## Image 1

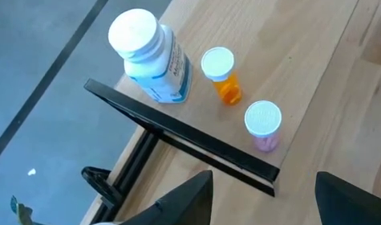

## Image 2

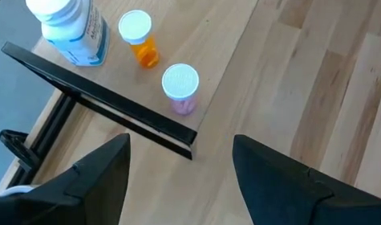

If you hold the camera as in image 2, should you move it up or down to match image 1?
up
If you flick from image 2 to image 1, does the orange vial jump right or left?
right
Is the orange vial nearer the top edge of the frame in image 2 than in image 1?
yes
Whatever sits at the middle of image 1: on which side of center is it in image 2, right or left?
left
